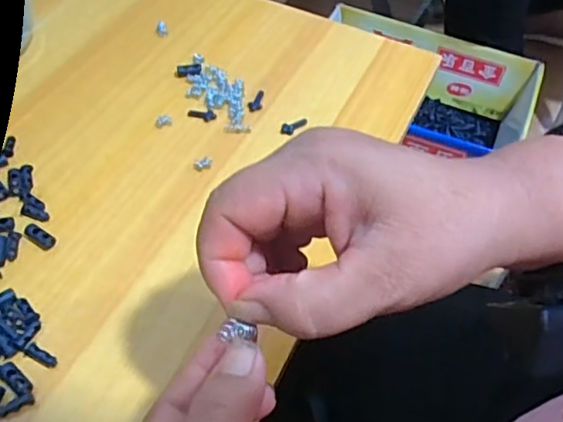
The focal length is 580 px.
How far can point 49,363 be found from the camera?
11.41 inches

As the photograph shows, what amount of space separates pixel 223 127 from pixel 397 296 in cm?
23.7

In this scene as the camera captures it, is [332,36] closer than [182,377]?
No

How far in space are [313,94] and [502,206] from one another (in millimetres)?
246

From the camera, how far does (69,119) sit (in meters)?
0.399

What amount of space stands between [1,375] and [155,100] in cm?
21.3

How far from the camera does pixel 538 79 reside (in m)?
1.010

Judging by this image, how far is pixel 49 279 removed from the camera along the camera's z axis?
32.1 centimetres

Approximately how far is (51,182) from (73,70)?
111mm

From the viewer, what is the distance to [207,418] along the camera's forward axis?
6.99 inches

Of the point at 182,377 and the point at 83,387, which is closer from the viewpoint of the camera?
the point at 182,377

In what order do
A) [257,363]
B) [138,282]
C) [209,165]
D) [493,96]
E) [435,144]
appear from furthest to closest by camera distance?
1. [493,96]
2. [435,144]
3. [209,165]
4. [138,282]
5. [257,363]

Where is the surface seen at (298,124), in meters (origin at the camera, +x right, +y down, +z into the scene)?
(0.012, -0.060, 0.404)

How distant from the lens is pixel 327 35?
0.472 metres

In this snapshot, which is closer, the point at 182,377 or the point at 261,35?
the point at 182,377

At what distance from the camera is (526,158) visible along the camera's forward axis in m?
0.220

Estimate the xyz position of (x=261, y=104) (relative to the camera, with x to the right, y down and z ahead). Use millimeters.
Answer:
(-15, -76, 416)

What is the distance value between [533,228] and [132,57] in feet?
1.090

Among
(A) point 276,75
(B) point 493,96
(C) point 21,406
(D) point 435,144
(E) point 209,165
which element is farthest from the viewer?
(B) point 493,96

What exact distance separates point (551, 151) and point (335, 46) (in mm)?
274

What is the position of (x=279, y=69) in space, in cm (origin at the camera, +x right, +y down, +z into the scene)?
(-0.1, -10.7, 43.9)

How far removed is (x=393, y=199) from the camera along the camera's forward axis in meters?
0.194

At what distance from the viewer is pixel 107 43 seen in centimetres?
45.0
